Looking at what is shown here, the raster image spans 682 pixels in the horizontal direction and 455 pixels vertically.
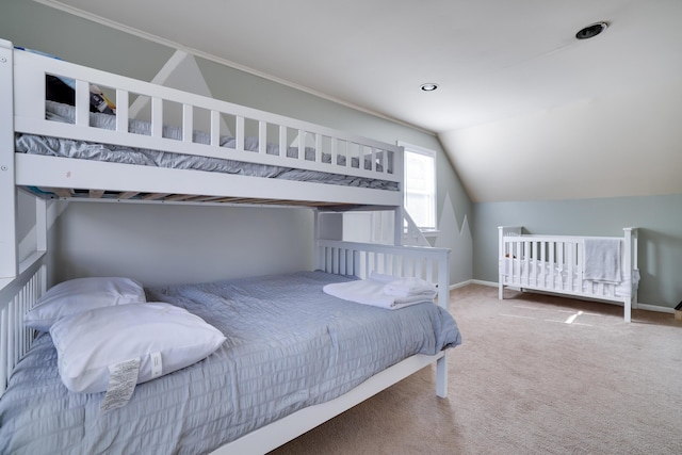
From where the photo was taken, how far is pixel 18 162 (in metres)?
0.92

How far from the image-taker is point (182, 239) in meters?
2.24

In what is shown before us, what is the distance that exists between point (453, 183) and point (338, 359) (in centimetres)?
404

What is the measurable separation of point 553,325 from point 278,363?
3.04 meters

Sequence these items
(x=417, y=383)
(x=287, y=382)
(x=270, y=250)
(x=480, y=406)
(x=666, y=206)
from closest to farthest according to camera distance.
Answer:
(x=287, y=382) → (x=480, y=406) → (x=417, y=383) → (x=270, y=250) → (x=666, y=206)

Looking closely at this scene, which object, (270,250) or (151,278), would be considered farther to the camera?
(270,250)

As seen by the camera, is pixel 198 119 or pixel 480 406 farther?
pixel 198 119

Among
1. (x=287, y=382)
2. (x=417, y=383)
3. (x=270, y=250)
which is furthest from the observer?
(x=270, y=250)

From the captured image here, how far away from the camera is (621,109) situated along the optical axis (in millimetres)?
3088

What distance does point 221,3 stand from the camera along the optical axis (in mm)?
1781

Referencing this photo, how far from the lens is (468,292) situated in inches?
173

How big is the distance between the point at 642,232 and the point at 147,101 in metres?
5.14

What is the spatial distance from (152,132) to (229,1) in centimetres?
110

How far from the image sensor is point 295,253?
288cm

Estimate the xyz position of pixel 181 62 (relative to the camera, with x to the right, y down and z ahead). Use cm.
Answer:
(-115, -120, 226)

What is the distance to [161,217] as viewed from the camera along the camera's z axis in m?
2.15

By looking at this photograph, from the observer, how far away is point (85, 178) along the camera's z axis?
1028 millimetres

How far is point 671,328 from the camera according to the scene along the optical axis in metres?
2.89

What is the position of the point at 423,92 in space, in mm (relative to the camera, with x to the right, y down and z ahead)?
(799, -1310, 3012)

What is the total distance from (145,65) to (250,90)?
2.46 feet

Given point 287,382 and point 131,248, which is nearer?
point 287,382

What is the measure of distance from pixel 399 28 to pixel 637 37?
161cm

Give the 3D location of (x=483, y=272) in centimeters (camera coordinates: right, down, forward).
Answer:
(224, 70, 489)
